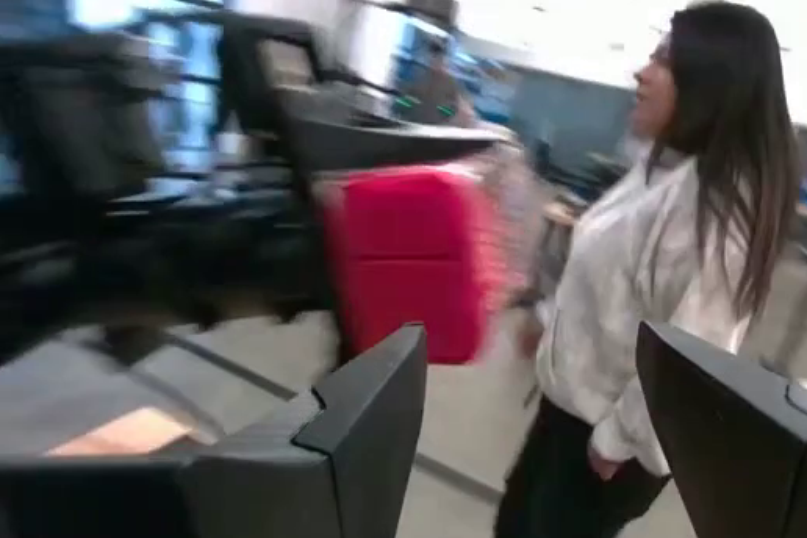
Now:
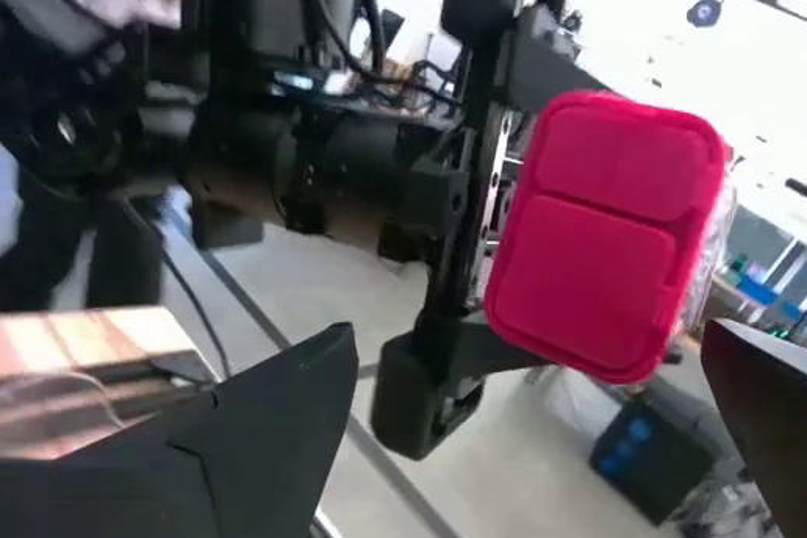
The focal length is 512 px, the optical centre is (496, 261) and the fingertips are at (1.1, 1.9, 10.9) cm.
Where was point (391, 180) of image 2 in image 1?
[258, 265]
